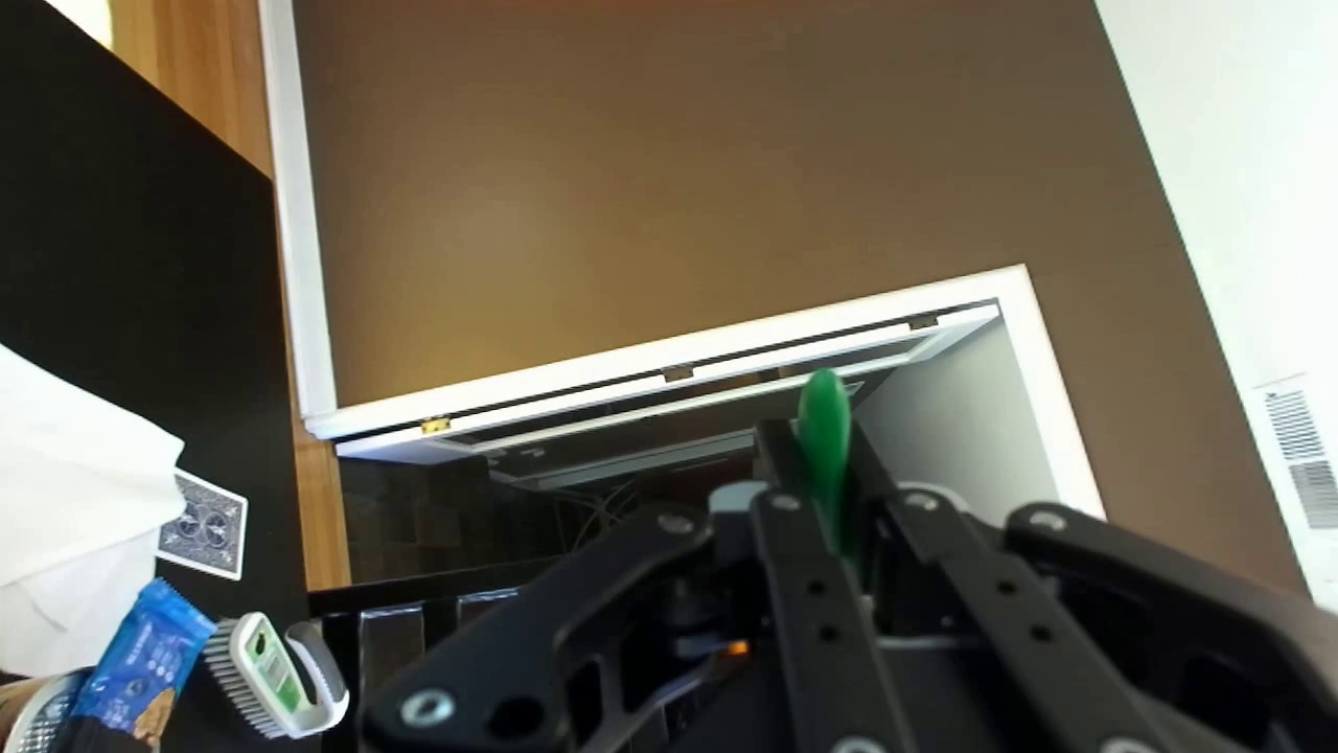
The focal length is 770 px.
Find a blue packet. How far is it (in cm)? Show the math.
Position in the image: (132, 688)
Endpoints: (109, 646), (183, 683)
Size in the image = √((183 − 109)² + (683 − 646)²) = 83 px
Actual size ≈ 4.0 cm
Distance = focal length × actual size ÷ size in the image = 770 × 4.0 ÷ 83 = 37.1 cm
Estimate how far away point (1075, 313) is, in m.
2.191
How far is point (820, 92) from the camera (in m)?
2.386
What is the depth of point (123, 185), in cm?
53.4
